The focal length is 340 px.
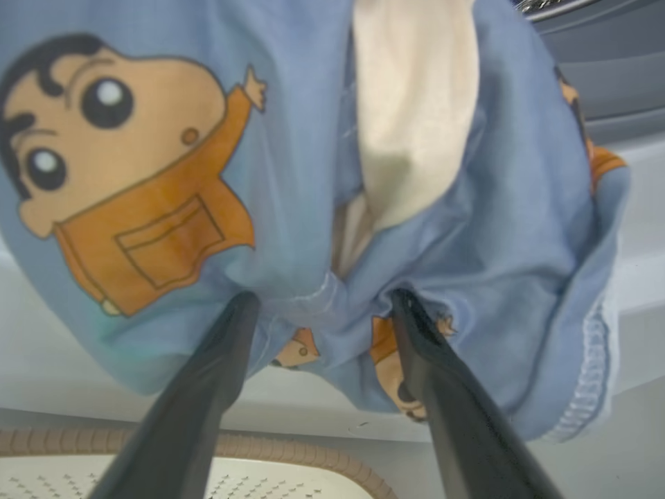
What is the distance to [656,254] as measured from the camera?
12.8 cm

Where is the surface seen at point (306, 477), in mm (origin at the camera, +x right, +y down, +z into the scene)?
(-15, 132, 200)

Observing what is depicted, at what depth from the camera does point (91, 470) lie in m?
0.167

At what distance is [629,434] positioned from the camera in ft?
1.698

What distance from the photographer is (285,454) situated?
19.9cm

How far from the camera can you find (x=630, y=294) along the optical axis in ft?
0.444

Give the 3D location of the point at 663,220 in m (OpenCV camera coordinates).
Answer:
(0.118, -0.010, 0.117)

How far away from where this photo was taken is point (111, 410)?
0.194m

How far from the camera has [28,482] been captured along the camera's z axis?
0.156 meters

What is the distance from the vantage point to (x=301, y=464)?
0.650 ft

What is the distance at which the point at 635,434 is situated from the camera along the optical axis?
1.713ft

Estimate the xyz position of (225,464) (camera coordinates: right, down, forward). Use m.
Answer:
(-0.057, 0.115, 0.184)

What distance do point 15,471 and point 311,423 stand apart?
176 mm
